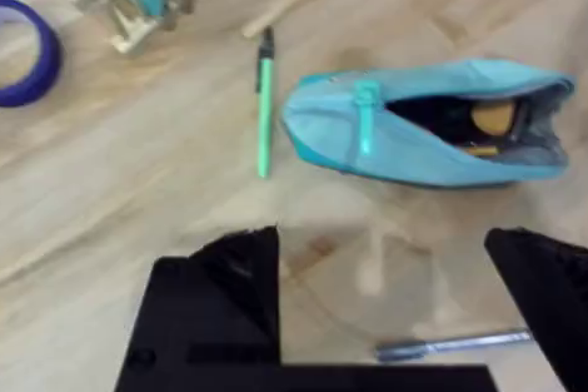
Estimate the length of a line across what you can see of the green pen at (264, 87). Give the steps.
True size ≈ 14.6 cm
Edges: (262, 177), (266, 28)
Size in pixels = √((266 − 262)² + (177 − 28)²) = 149 px
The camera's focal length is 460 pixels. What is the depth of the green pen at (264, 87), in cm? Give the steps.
Depth = focal length × true size / size in pixels = 460 × 14.6 / 149 = 45.1 cm
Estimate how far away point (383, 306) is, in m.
0.406
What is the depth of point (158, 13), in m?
0.406
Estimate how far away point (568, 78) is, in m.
0.347
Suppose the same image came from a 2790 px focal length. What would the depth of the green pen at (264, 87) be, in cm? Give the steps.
Depth = focal length × true size / size in pixels = 2790 × 14.6 / 149 = 273.4 cm
